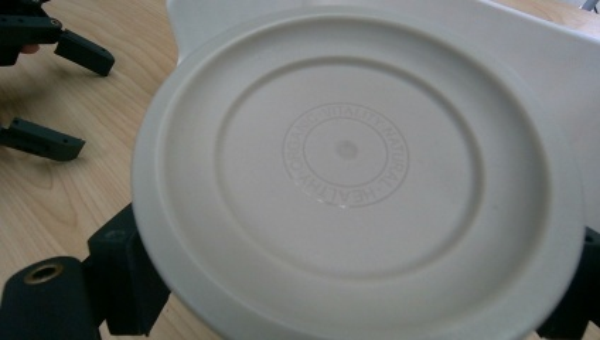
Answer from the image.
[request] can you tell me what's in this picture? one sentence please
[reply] a pale round plate with a ring of embossed lettering in its center fills most of the view, with black gripper parts around it and a light wood-grain surface below.
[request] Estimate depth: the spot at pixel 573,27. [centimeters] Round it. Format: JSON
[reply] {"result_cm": 32}
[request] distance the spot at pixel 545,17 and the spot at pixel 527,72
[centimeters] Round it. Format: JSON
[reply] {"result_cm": 23}
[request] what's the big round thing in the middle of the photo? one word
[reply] plate
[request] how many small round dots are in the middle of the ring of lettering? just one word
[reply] one
